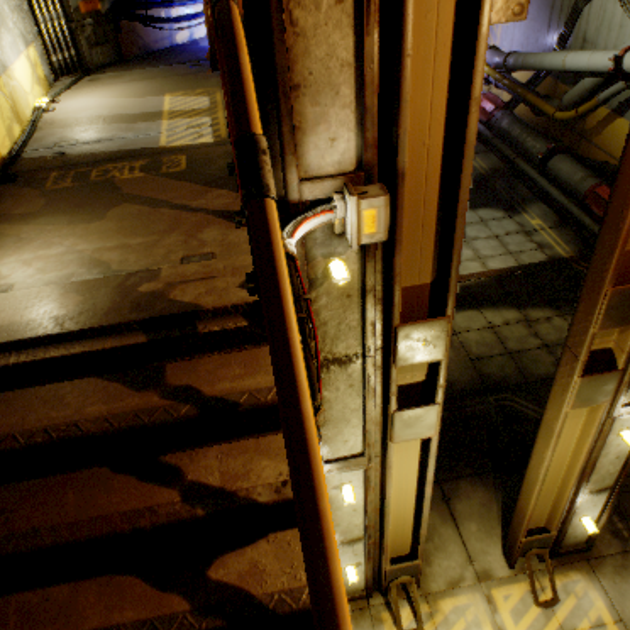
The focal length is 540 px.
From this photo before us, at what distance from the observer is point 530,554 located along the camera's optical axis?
23.8ft

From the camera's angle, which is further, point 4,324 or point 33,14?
point 33,14

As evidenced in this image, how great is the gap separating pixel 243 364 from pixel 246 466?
0.48 meters

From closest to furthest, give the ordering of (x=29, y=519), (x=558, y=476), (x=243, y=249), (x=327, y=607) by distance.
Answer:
(x=327, y=607)
(x=29, y=519)
(x=243, y=249)
(x=558, y=476)

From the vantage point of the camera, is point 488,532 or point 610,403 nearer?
point 610,403

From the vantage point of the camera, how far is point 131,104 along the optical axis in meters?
4.98

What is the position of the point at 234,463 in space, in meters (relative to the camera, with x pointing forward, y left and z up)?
(2.57, 0.38, -0.68)

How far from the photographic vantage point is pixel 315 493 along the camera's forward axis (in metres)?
1.32

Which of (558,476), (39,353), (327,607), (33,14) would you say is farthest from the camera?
(558,476)

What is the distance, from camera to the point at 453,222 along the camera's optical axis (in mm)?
3749

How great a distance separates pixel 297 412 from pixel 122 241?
2228 mm

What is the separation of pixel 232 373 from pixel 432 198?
6.42 feet

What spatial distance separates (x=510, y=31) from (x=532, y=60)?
153 inches

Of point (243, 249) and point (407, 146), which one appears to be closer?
point (243, 249)

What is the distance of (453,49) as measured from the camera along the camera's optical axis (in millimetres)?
3087

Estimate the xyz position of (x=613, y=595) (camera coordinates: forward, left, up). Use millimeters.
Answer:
(7311, -3789, -3530)

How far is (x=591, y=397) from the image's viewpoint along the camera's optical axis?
17.4ft

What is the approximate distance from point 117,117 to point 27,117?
2.89ft

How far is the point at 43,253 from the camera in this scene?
313 cm

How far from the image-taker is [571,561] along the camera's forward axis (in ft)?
25.1

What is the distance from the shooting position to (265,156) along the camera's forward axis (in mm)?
1528

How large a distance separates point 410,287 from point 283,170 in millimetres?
1511

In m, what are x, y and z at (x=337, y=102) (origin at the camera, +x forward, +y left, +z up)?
(3.07, -0.13, 1.24)
